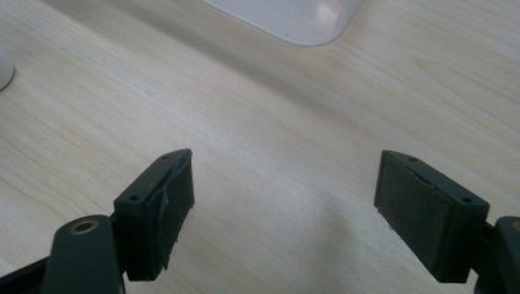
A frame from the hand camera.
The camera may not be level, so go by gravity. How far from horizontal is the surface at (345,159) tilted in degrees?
0°

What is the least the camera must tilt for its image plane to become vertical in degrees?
67°

